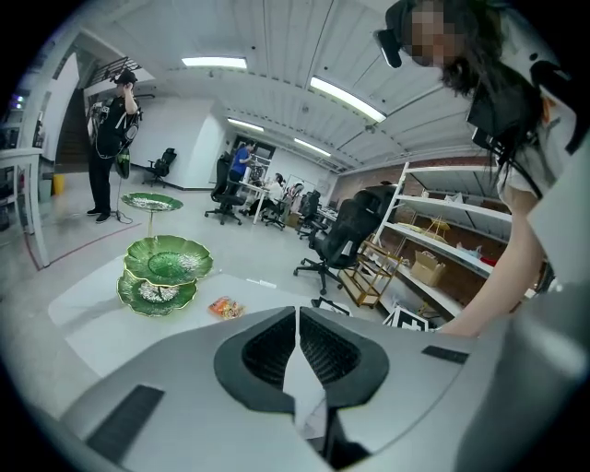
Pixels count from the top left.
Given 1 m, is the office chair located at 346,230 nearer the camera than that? no
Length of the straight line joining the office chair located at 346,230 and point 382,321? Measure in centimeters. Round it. roughly 110 cm
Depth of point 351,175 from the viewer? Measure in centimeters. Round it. roughly 441 cm
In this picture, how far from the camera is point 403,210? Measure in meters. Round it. roughly 2.12 m
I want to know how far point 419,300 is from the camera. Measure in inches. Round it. roughly 55 in
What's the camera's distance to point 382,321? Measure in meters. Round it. roughly 1.27 m
